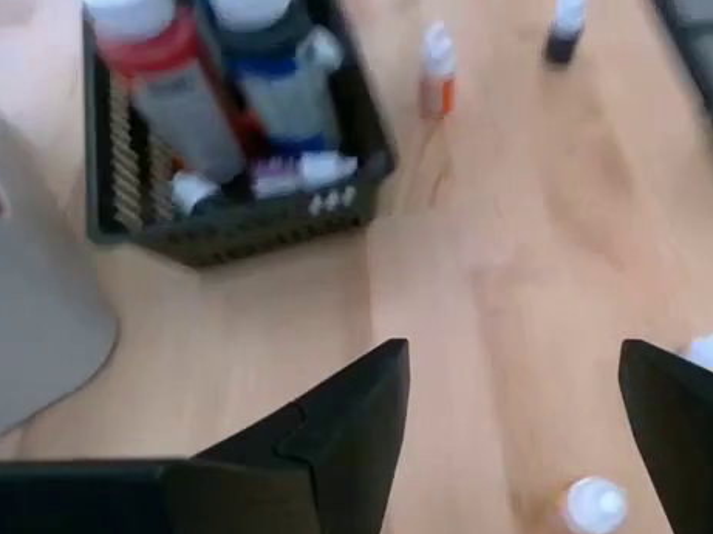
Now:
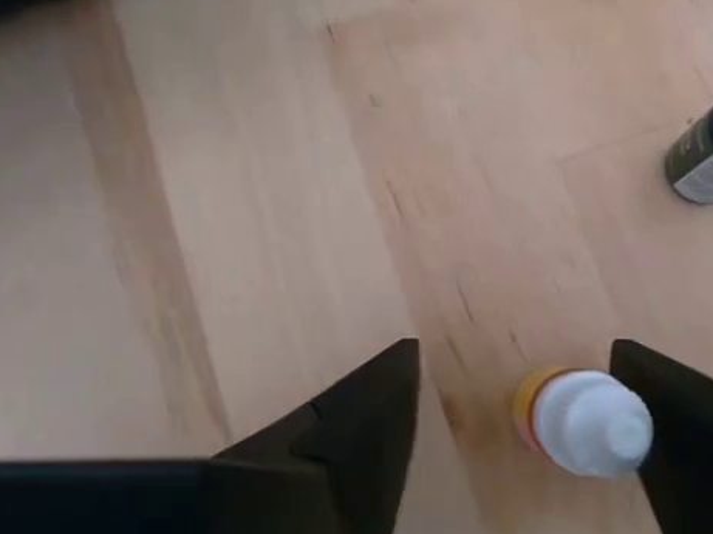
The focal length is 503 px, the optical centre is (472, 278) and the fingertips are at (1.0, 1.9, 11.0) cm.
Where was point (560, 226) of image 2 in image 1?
[591, 399]
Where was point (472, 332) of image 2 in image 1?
[535, 456]
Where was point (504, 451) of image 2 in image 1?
[543, 532]
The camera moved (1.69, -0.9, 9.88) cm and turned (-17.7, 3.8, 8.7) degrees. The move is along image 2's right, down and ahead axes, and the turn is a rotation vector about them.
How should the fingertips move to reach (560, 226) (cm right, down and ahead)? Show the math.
In image 1: (591, 399)
Lens distortion: small
Corrected for the turn = (591, 399) rotated by (17.7, -3.8, -8.7) degrees = (559, 225)
Shift in x = 559 - 560 = -1 px, too small to triangulate
Depth by eye ≈ 12.5 cm
Right of the camera = (x - centre x) × depth / focal length = (560 - 472) × 12.5 / 503 = 2.2 cm
Down from the camera = (y - centre y) × depth / focal length = (226 - 278) × 12.5 / 503 = -1.3 cm
Offset = (right, down, depth) - fingertips = (2.2, -1.3, 12.5) - (1.0, 1.9, 11.0) = (1.2, -3.2, 1.5) cm
Between the fingers? no
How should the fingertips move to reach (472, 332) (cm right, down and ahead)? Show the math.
In image 1: (535, 456)
Lens distortion: small
Corrected for the turn = (535, 456) rotated by (17.7, -3.8, -8.7) degrees = (512, 285)
Shift in y = 285 - 332 = -47 px
Pixels from centre = 285 - 278 = 7 px
Depth = (focal length × move down - pixels from centre × move ahead) / shift = (503 × (-0.9) - 7 × 9.88) / (-47) = (-452.7 - 69.16) / (-47) = -521.86 / (-47) = 11.1 cm
Right of the camera = (x - centre x) × depth / focal length = (472 - 472) × 11.1 / 503 = 0.0 cm
Down from the camera = (y - centre y) × depth / focal length = (332 - 278) × 11.1 / 503 = 1.2 cm
Offset = (right, down, depth) - fingertips = (0.0, 1.2, 11.1) - (1.0, 1.9, 11.0) = (-1.0, -0.7, 0.1) cm
Between the fingers? yes
